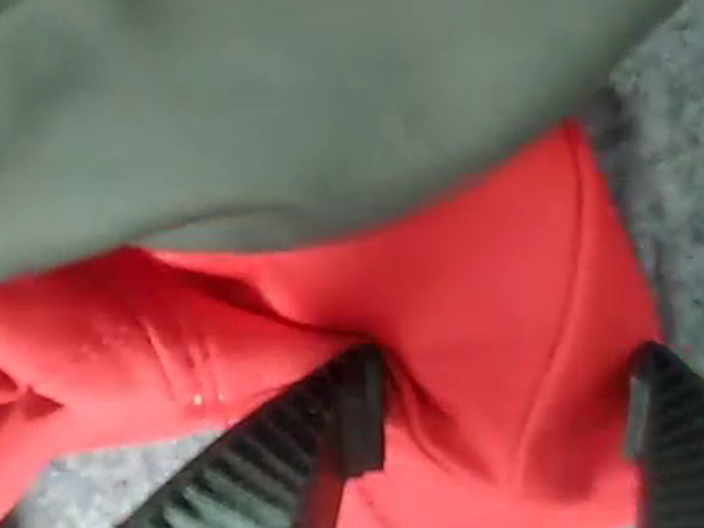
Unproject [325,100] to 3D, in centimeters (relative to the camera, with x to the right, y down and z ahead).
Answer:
(-0.3, -1.9, 9.6)

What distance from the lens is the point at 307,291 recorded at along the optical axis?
4.99 inches

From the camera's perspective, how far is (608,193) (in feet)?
0.385

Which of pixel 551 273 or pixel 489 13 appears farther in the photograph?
pixel 551 273

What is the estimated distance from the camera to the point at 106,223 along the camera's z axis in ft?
0.313

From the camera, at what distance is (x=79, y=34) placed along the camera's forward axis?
0.296 feet

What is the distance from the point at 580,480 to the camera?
0.402 feet

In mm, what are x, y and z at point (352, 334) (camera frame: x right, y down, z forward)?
(0, 11, 130)

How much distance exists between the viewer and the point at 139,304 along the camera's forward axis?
13.2cm

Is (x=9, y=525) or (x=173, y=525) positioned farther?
(x=9, y=525)

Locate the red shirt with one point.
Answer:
[471, 286]

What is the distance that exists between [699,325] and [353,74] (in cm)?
6.6

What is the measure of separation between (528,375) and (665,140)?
40mm

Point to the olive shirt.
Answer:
[307,16]

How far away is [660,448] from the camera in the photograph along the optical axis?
0.328 ft

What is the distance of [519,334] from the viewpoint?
0.118m

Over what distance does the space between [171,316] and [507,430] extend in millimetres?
56

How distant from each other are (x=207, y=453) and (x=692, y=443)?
0.061 meters

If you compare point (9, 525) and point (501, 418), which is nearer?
point (501, 418)
